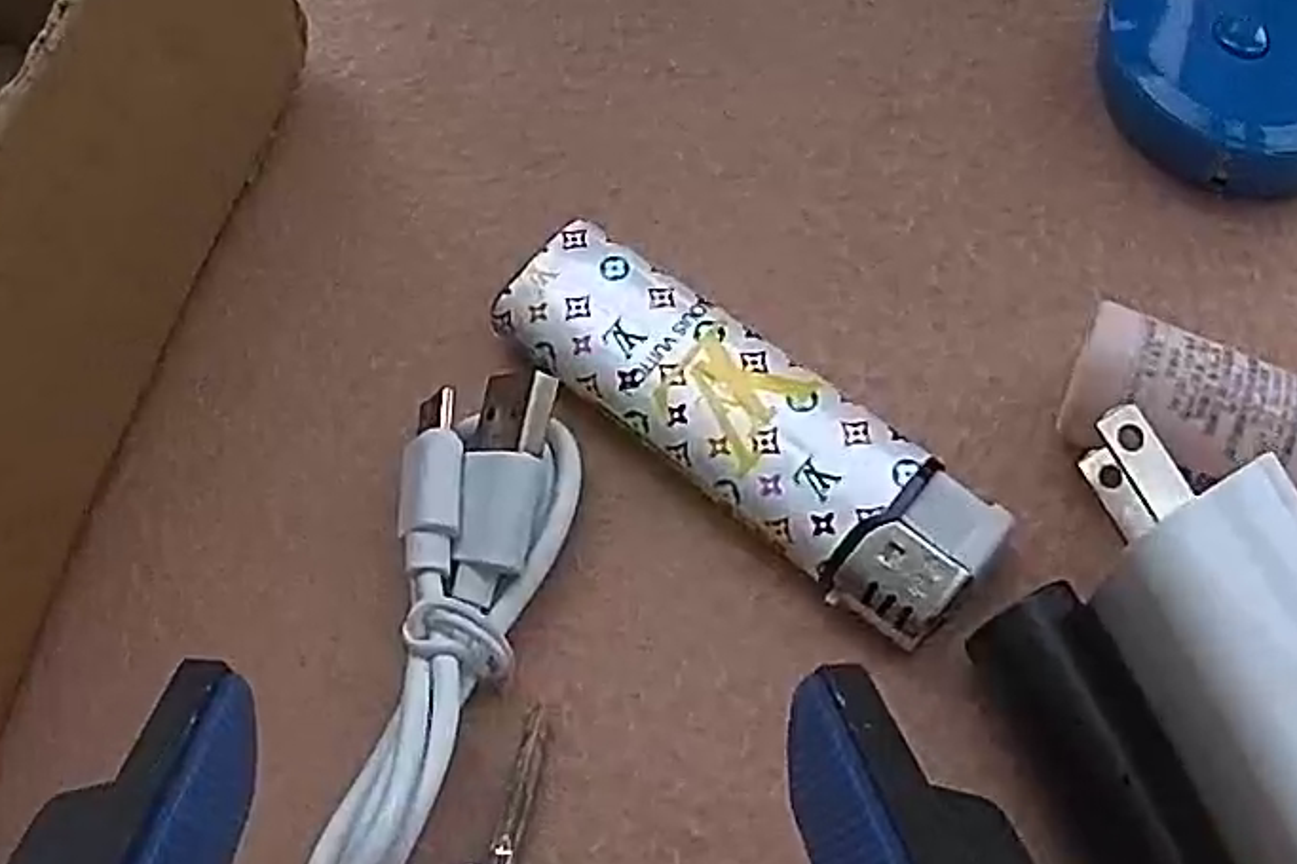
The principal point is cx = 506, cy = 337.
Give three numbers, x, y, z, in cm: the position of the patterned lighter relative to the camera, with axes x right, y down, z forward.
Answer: (3.4, 0.8, 15.7)
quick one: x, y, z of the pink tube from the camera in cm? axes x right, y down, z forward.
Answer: (9.2, 0.3, 13.3)
